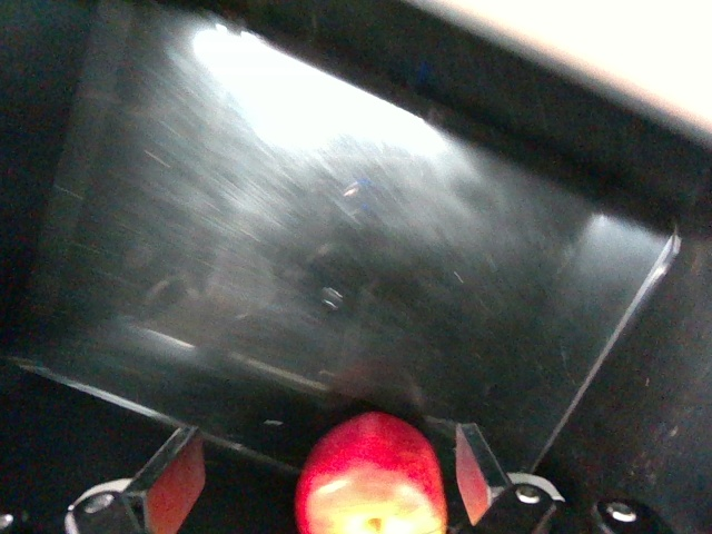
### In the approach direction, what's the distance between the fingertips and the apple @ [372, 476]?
Roughly 43 millimeters.

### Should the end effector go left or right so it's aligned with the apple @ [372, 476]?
Right.

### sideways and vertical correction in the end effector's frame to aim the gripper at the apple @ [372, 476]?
16 millimeters right, 42 millimeters down.

